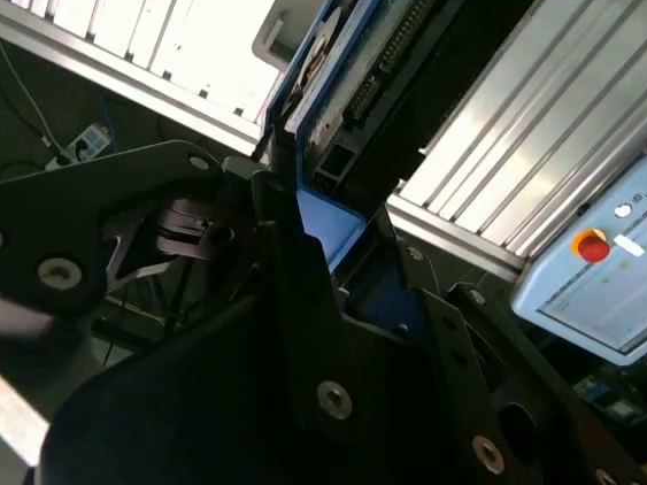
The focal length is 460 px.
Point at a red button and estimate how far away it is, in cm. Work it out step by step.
Location: (593, 248)
Opposite edges: (583, 239), (603, 259)
Size in the image = sqrt((603 - 583)**2 + (259 - 239)**2) = 28 px
True size ~ 3.0 cm
Distance from the camera = focal length * true size / size in the image = 460 * 3.0 / 28 = 49.3 cm
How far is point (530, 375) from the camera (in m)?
0.10
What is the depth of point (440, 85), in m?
0.10
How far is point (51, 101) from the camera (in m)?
1.32
